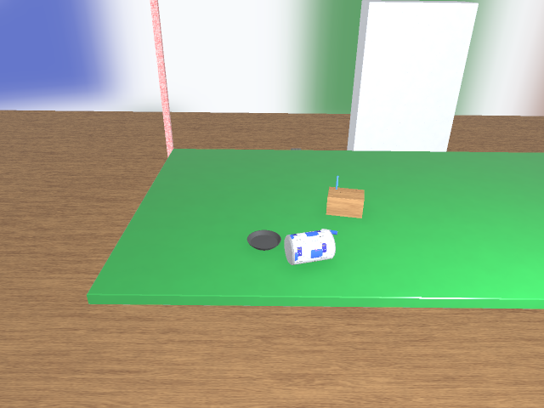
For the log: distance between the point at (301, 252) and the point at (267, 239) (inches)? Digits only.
6.2
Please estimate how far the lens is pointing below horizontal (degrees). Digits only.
28
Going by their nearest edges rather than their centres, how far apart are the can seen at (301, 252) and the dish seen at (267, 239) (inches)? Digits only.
1.2
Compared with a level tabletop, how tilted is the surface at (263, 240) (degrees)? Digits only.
0
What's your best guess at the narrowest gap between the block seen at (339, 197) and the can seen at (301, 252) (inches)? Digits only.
7.1
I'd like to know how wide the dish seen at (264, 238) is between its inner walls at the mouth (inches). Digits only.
3.4
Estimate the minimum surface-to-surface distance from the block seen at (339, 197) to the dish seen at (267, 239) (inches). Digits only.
7.7
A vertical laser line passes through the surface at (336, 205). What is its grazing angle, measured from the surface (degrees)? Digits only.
0
